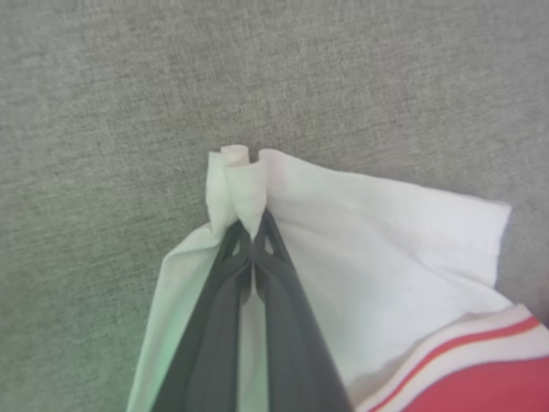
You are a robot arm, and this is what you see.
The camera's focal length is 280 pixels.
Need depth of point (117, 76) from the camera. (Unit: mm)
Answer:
82 millimetres.
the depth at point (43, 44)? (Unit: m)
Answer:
0.08 metres.
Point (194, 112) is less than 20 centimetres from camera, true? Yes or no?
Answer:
Yes.
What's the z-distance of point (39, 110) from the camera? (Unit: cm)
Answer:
8 centimetres.
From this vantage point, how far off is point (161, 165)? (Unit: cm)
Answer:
9 centimetres.
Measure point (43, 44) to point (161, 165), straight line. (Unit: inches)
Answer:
2 inches.
